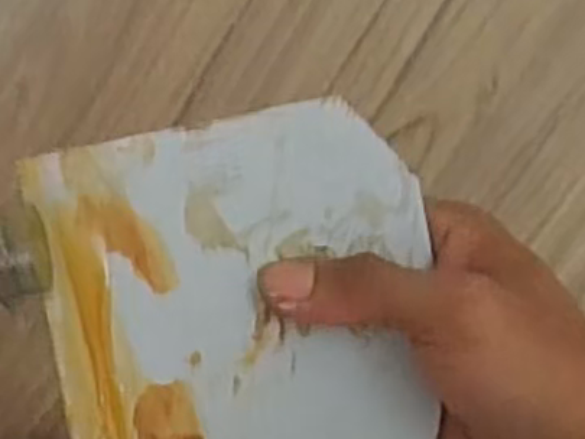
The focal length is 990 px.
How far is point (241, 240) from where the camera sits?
321mm

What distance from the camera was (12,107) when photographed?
460mm

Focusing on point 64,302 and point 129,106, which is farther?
point 129,106

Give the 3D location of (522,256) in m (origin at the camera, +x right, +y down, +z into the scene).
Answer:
(0.072, 0.012, 0.315)

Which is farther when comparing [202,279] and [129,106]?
[129,106]

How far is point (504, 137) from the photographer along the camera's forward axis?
1.569 feet

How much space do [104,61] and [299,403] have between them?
21.7 cm

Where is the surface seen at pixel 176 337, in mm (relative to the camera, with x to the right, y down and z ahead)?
(-38, 38, 317)

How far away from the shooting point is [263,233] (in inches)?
12.68

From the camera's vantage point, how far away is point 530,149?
48.0cm

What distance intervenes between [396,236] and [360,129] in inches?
1.44

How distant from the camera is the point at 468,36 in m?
0.475

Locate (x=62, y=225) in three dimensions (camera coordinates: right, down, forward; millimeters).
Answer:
(-74, 2, 316)

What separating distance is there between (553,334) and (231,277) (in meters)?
0.102

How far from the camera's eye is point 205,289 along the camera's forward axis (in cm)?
31.9

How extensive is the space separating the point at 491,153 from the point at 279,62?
109 millimetres

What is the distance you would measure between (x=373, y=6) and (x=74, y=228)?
0.704 feet

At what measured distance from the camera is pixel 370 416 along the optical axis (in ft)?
1.052

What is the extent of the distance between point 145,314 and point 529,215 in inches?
9.05

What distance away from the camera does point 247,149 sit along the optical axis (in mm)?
323
